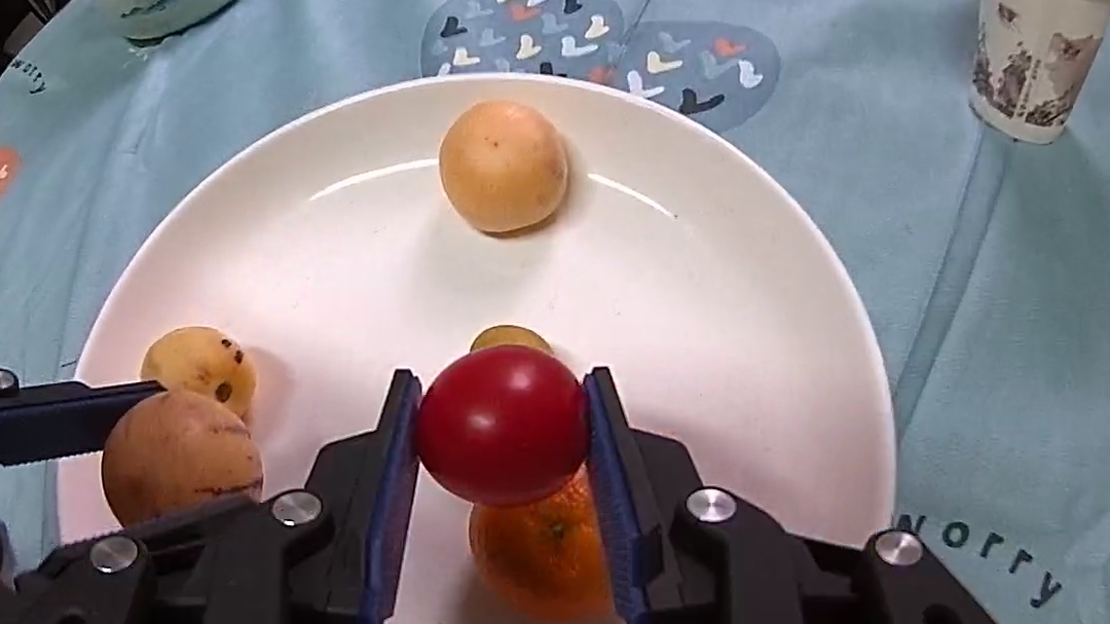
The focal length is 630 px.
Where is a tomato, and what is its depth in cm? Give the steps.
Pixel: (505, 412)
Edge pixels: (501, 346), (501, 505)
Size in pixels = 505 - 346 = 159 px
Actual size: about 2.8 cm
Depth = focal length * actual size / size in pixels = 630 * 2.8 / 159 = 11.1 cm
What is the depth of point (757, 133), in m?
0.23
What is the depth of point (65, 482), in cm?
15.7
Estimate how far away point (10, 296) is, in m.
0.25
